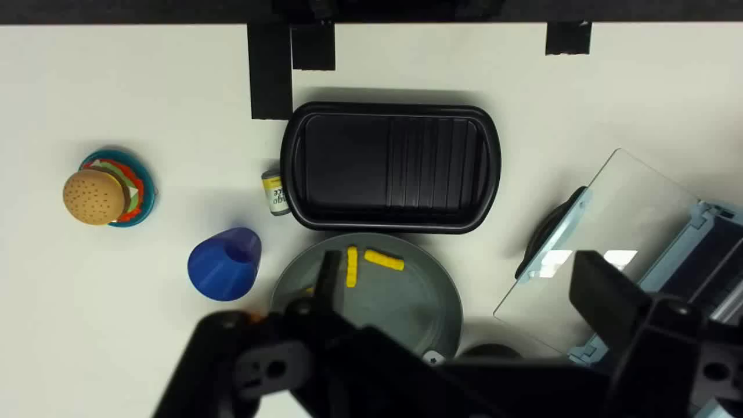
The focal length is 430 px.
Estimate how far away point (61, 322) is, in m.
0.609
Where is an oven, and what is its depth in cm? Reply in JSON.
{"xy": [700, 264], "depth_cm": 49.2}
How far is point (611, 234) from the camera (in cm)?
55.1
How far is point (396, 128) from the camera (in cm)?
51.7
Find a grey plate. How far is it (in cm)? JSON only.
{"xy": [400, 299], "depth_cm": 58.1}
